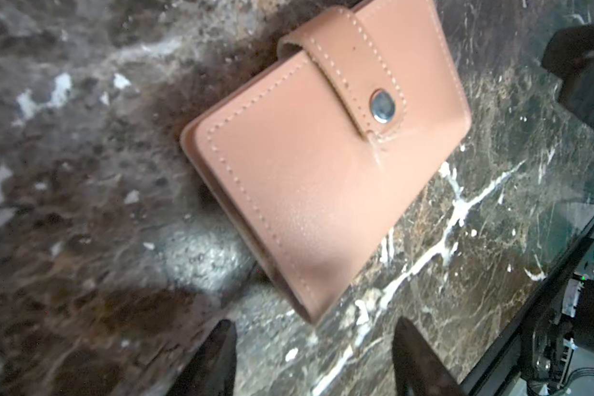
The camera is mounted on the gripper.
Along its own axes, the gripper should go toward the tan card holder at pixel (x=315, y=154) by 0.1cm right and 4.5cm up.
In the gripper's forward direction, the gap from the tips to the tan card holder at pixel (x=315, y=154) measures 2.2cm.
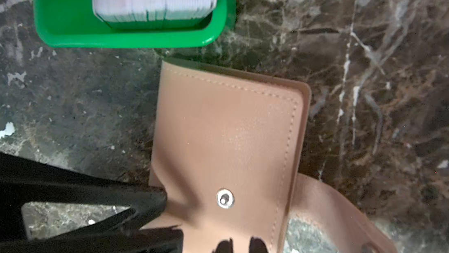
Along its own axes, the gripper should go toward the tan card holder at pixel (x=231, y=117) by 0.4cm left and 2.4cm up.
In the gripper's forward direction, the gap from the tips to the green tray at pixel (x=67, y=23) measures 6.7cm.
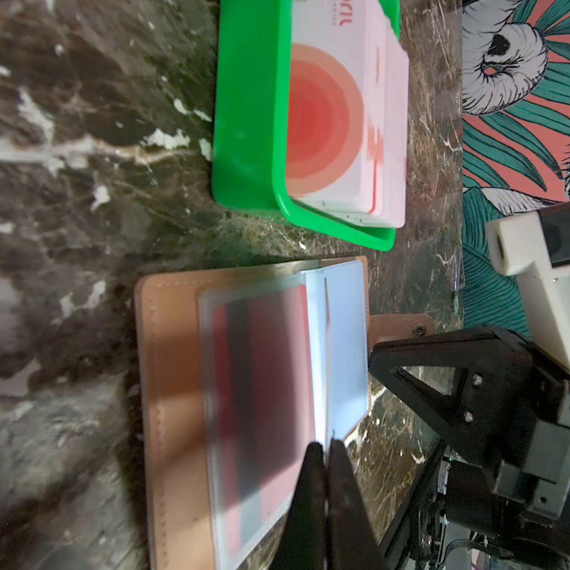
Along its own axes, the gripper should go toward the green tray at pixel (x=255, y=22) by 2.2cm left and 11.0cm up.
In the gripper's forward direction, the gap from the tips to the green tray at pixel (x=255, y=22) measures 6.2cm.
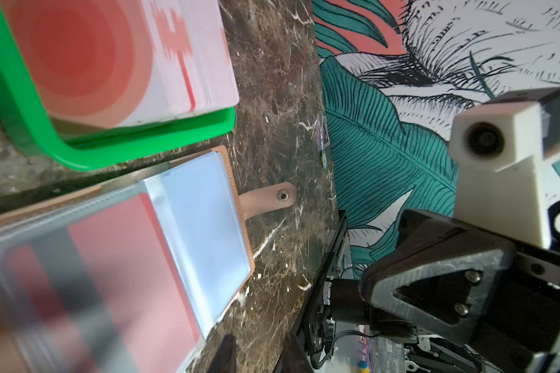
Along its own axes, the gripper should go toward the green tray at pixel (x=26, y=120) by 5.5cm left and 8.0cm up.
